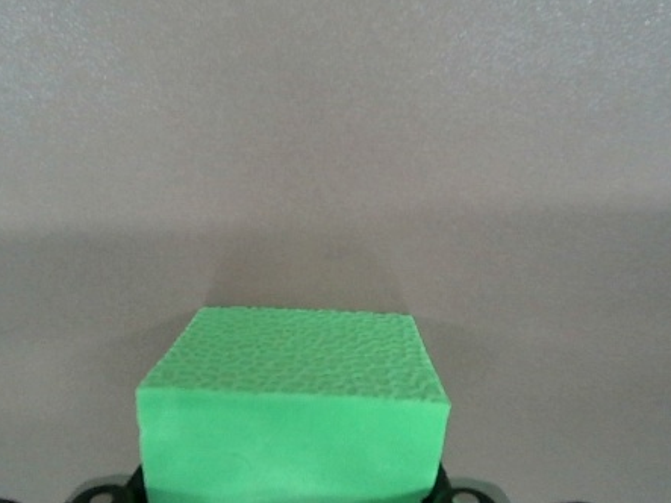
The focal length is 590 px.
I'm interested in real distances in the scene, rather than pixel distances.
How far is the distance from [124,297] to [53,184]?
3.7cm

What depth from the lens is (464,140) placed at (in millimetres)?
158

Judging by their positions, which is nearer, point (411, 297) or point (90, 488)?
point (90, 488)

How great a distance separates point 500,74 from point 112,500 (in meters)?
0.136

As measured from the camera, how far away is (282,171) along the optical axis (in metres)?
0.160

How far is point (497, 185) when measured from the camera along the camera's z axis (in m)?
0.161

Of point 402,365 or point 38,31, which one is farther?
point 38,31

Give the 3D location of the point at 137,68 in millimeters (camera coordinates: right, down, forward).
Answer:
(-53, -48, 155)

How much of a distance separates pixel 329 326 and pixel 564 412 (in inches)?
3.07

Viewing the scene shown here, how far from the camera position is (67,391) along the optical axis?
0.561 feet

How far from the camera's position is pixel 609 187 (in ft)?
0.527

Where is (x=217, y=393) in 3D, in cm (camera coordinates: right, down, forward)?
(-2.2, 2.7, 11.1)

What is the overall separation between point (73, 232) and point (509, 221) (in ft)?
0.398

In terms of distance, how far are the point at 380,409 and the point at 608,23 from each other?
11.7 centimetres

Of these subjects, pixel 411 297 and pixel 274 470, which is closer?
pixel 274 470

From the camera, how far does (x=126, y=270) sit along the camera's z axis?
16.5 centimetres

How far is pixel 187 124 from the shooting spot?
0.517 ft

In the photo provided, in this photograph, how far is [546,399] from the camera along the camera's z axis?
0.173 meters

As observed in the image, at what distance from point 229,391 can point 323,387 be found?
0.059 ft

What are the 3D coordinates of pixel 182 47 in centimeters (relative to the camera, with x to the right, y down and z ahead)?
(-4.0, -5.4, 15.4)

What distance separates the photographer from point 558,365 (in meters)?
0.171
